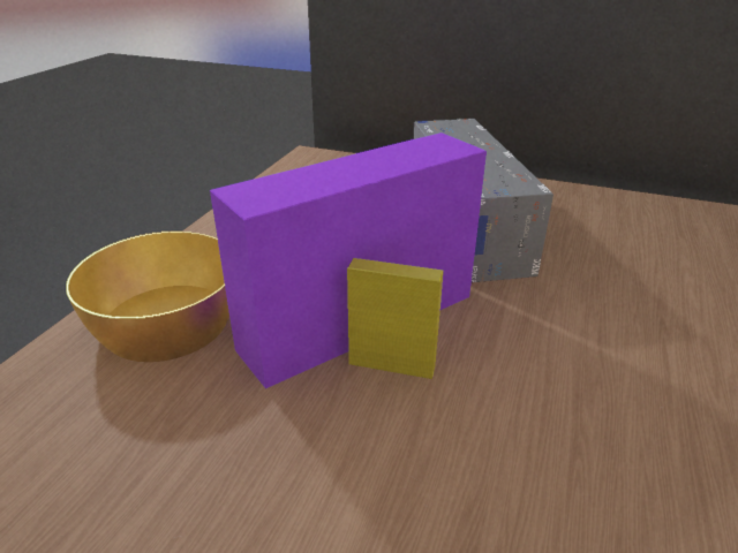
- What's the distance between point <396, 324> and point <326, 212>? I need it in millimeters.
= 108
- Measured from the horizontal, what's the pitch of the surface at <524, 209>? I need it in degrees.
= 90
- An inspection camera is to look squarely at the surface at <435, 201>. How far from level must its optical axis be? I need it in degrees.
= 0
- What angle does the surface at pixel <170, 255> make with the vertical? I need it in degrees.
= 12
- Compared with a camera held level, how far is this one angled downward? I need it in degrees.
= 33
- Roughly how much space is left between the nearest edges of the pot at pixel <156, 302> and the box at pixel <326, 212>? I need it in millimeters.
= 12
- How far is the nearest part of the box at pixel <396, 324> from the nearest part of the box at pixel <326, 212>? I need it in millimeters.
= 4
